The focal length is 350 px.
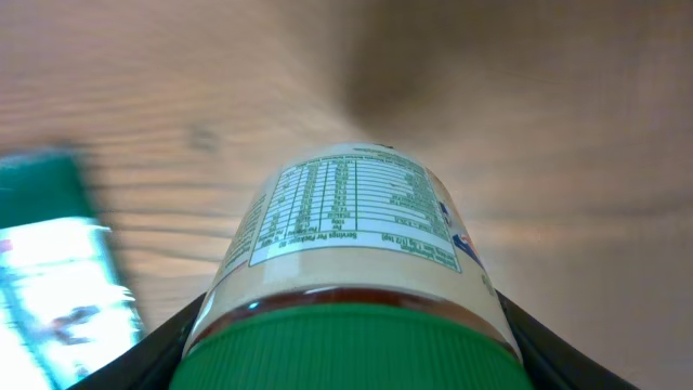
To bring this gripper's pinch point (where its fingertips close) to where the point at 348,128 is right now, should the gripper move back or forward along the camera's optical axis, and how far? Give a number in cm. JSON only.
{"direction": "forward", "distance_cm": 9.3}

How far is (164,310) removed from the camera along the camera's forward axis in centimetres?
23.7

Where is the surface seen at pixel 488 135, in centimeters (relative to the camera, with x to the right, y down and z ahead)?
(7.4, -2.9, 17.9)

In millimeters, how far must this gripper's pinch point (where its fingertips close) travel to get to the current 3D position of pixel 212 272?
155

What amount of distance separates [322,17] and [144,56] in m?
0.103

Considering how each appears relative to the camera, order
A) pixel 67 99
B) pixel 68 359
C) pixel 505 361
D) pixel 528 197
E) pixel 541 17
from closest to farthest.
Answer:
1. pixel 505 361
2. pixel 541 17
3. pixel 528 197
4. pixel 67 99
5. pixel 68 359

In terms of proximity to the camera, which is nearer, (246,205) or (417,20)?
(417,20)

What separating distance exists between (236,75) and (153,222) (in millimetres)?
108

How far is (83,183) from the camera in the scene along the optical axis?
8.59 inches

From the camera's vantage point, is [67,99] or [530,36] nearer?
[530,36]

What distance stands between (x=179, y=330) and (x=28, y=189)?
220 millimetres

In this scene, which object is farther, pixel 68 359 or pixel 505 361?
pixel 68 359

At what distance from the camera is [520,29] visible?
164 mm

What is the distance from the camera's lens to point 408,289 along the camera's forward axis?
61mm

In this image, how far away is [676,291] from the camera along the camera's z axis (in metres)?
0.185

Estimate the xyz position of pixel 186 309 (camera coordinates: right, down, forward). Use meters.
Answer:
(-0.037, 0.027, 0.082)

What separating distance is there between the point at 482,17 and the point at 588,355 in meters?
0.196

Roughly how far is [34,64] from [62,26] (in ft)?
0.100

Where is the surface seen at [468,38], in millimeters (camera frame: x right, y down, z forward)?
(60, -75, 168)

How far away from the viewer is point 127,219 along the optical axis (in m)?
0.223

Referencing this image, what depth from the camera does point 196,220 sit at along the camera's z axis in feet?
0.708

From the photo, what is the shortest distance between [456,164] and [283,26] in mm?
114

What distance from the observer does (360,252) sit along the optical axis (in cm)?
6.6

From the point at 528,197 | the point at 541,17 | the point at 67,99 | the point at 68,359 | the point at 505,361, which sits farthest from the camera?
the point at 68,359

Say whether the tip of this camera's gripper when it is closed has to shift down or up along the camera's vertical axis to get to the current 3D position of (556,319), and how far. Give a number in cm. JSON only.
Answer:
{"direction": "down", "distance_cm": 3.7}

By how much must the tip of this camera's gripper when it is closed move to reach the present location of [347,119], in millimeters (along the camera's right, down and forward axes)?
(2, -74, 92)

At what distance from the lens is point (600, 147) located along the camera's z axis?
0.172 meters
